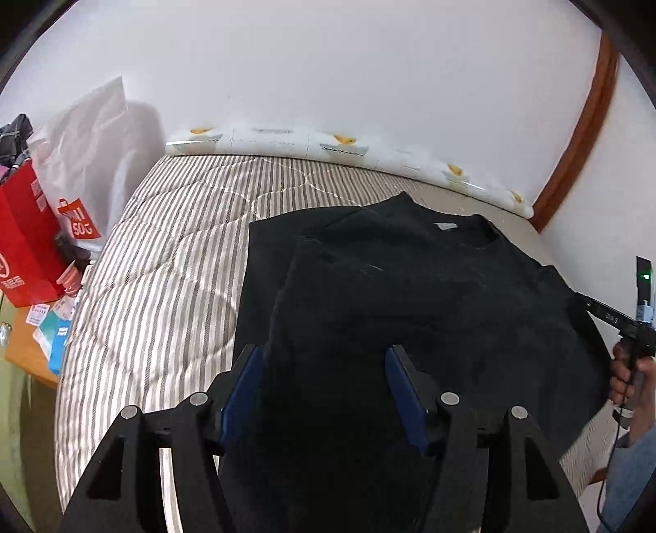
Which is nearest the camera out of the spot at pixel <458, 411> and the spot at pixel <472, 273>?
spot at pixel <458, 411>

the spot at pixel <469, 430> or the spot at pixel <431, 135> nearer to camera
spot at pixel <469, 430>

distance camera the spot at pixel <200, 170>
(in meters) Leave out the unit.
0.308

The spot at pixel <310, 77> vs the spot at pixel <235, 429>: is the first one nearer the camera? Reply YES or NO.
NO

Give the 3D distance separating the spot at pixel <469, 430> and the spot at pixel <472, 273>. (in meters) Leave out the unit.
0.247

